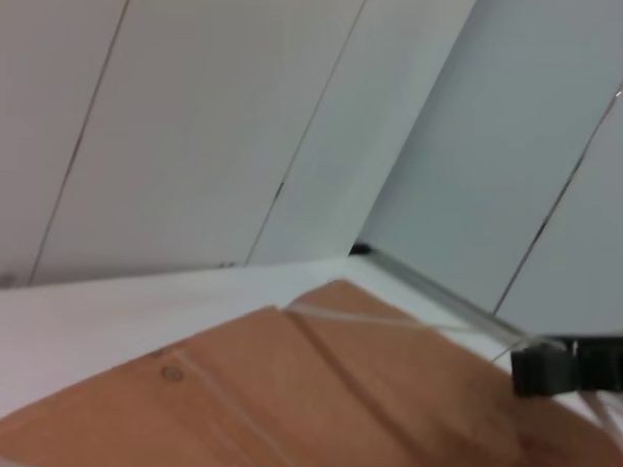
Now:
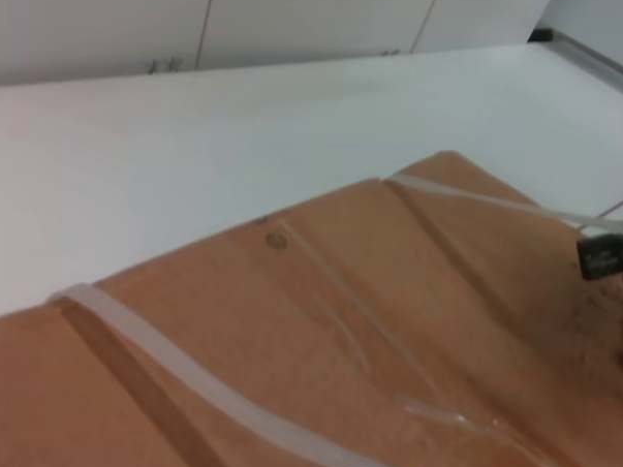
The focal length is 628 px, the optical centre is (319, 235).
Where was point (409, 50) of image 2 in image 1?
[244, 262]
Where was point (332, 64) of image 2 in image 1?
[170, 276]
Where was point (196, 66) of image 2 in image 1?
[31, 282]
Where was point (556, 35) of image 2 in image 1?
[372, 249]
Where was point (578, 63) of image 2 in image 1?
[391, 273]
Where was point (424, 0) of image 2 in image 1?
[256, 222]
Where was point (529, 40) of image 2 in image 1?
[350, 253]
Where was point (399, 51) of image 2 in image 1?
[235, 263]
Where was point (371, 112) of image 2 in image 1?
[206, 322]
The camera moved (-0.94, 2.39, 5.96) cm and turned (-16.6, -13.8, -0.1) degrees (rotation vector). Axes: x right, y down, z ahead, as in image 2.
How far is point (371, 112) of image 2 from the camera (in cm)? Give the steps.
Match in image 1: (206, 322)
Lens distortion: small
Without the rotation = (206, 322) rotated by (16.6, 13.8, 0.1) degrees = (359, 138)
Shift in y = 138 - 112 = 26 px
Pixels from centre = 138 - 235 = -97 px
Depth = (focal length × move down - pixels from centre × move ahead) / shift = (628 × 2.39 - (-97) × 5.96) / 26 = (1500.92 - (-578.12)) / 26 = 2079.04 / 26 = 80.0 cm
